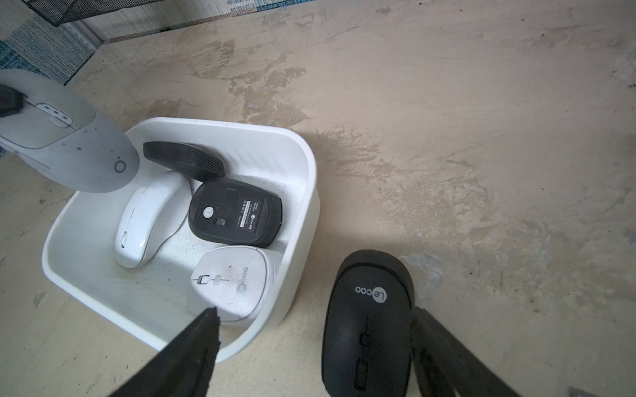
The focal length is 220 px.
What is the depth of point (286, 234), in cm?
22.0
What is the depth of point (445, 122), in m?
0.231
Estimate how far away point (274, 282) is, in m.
0.137
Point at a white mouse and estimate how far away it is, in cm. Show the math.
Pixel: (155, 211)
Edges: (128, 202), (171, 235)
Apparent size = √((171 − 128)² + (235 − 202)²) = 54 px
True size ≈ 5.7 cm
Distance = focal length × true size ÷ apparent size = 220 × 5.7 ÷ 54 = 23.2 cm
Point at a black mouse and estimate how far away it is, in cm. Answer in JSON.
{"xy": [372, 301], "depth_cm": 15.0}
